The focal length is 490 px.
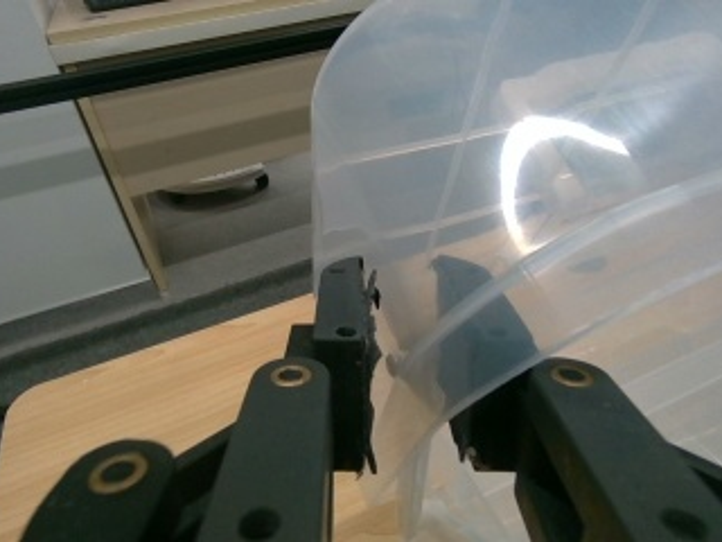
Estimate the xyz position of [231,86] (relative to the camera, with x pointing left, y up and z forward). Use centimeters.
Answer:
(34.2, 48.4, 127.8)

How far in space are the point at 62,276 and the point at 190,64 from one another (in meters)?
0.76

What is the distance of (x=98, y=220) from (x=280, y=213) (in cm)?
66.5

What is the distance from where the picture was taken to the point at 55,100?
82.8 cm

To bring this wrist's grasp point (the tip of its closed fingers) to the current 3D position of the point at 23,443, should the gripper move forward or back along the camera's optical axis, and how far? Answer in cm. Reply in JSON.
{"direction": "forward", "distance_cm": 26.0}

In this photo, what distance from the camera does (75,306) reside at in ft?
4.49

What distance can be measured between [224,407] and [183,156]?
1080mm

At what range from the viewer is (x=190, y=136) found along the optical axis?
1296mm

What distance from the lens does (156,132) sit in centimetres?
125.3

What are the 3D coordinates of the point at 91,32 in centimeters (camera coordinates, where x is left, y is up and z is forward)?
(60.9, 53.7, 108.2)

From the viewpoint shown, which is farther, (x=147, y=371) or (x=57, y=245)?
(x=57, y=245)

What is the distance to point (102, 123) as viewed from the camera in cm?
118.8

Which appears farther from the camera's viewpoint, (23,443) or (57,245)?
(57,245)

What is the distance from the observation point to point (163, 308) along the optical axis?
1435 millimetres

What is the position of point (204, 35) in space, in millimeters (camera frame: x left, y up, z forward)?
(375, 562, 1154)

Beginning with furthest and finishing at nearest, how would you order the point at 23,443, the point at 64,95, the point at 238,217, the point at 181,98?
1. the point at 238,217
2. the point at 181,98
3. the point at 64,95
4. the point at 23,443

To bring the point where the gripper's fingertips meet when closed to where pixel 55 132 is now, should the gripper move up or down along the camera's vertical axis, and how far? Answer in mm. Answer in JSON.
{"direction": "up", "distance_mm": 334}

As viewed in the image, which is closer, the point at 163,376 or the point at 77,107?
the point at 163,376

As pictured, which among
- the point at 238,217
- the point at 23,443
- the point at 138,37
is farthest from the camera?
the point at 238,217

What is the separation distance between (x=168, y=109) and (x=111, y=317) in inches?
24.62

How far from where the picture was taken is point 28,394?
413 millimetres

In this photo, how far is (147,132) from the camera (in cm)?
124.4

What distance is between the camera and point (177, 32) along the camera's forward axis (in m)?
1.13

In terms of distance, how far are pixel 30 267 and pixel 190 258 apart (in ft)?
1.55

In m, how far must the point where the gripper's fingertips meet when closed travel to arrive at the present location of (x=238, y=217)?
1.76

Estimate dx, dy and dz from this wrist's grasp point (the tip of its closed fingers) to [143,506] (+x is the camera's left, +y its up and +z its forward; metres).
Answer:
(0.031, -0.018, -0.061)

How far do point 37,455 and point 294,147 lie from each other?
46.66 inches
